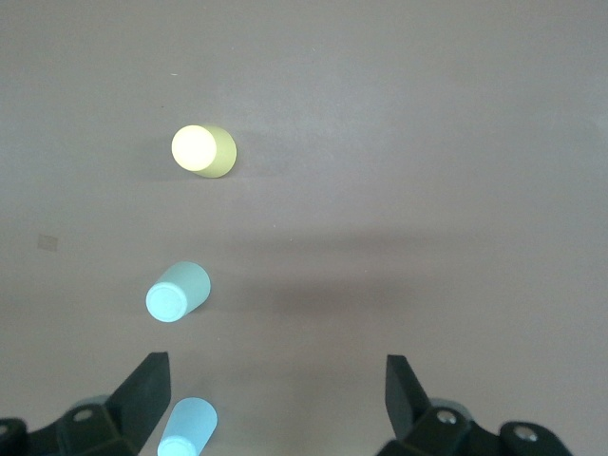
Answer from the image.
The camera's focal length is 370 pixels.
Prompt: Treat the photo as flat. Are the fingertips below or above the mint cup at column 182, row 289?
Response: below

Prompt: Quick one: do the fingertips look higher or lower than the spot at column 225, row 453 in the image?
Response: higher

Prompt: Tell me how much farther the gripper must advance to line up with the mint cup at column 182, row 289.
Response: 32.0 centimetres

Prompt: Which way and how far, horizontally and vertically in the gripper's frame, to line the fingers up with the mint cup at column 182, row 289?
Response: left by 15.0 centimetres / down by 5.7 centimetres

